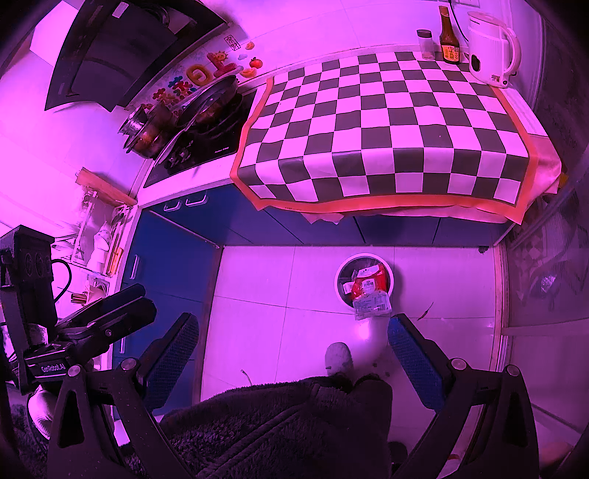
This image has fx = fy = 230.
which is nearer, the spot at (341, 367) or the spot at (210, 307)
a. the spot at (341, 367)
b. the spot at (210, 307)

a.

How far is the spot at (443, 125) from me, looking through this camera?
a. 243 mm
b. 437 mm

b.

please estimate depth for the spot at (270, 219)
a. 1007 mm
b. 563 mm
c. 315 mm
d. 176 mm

a.

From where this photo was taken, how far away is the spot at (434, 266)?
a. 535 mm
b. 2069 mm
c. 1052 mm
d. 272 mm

c.

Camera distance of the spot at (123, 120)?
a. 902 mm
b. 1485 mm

a.

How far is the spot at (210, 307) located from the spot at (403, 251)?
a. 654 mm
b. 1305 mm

b.

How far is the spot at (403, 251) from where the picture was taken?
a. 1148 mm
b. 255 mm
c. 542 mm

a.

